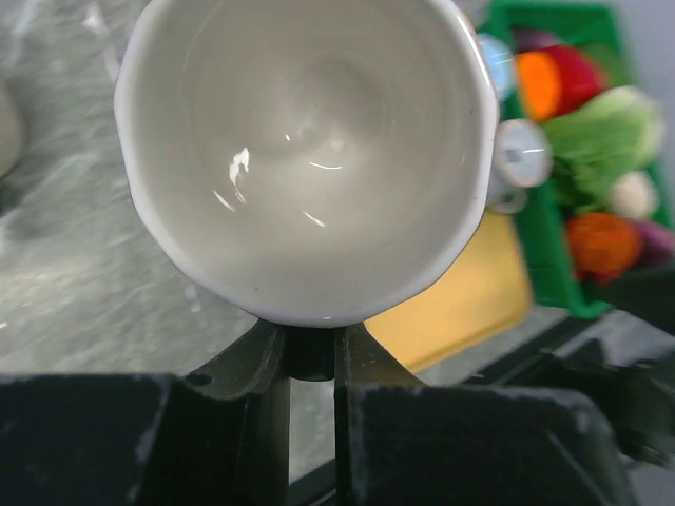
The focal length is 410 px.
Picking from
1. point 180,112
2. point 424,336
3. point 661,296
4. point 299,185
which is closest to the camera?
point 180,112

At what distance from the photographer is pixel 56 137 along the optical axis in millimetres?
308

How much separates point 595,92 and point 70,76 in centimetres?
55.2

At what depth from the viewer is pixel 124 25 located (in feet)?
1.108

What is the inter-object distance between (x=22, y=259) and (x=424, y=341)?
1.160ft

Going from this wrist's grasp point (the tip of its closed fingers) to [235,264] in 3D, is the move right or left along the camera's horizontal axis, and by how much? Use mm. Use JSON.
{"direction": "left", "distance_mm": 21}

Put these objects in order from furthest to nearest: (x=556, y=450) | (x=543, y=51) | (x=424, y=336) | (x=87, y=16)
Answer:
1. (x=543, y=51)
2. (x=424, y=336)
3. (x=87, y=16)
4. (x=556, y=450)

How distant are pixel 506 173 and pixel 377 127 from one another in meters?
0.282

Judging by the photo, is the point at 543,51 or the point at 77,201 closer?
the point at 77,201

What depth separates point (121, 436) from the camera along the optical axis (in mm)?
31

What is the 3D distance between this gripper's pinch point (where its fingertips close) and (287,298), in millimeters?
46

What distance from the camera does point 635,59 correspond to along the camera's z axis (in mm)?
563

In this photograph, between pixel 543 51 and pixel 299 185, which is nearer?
pixel 299 185

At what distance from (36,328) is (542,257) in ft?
1.608

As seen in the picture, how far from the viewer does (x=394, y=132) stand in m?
0.127

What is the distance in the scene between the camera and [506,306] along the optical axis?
0.482 meters

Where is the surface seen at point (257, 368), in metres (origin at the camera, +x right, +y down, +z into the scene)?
(-0.016, 0.022, 0.082)

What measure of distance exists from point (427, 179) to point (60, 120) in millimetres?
315

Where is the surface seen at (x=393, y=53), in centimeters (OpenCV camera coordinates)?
(1.6, -5.5, 11.2)

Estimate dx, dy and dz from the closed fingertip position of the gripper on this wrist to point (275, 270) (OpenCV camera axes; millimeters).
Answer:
(-11, -14, -35)

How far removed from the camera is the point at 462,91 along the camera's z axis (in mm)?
101

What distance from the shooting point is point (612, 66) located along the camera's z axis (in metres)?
0.524

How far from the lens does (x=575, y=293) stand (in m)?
0.448

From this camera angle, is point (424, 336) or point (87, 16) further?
point (424, 336)

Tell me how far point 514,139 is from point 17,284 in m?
0.424

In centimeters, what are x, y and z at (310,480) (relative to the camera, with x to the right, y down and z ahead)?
(-0.4, 3.8, 7.0)

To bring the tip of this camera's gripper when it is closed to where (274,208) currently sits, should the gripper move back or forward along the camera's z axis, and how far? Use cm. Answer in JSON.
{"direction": "back", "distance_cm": 2.1}
